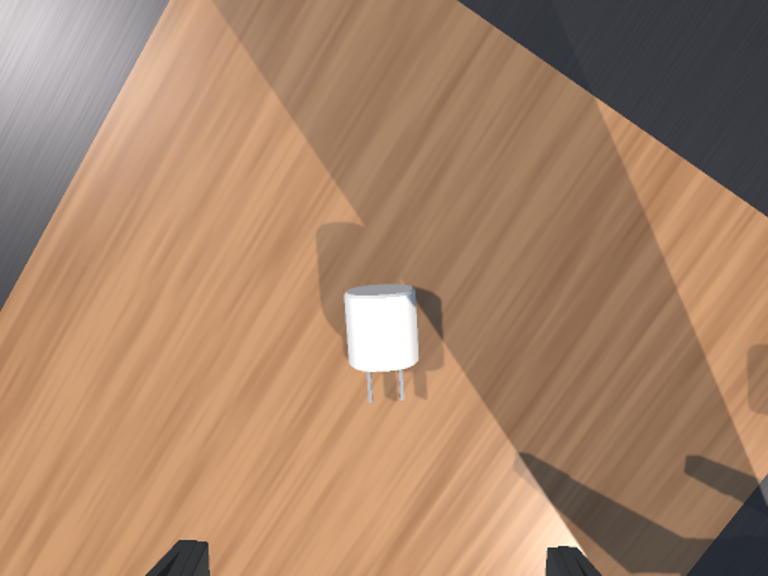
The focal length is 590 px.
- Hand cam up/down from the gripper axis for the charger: up
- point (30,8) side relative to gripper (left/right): left
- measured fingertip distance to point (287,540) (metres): 0.169
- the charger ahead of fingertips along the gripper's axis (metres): 0.115
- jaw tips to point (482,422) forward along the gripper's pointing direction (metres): 0.139
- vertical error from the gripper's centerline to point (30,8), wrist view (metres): up by 0.130
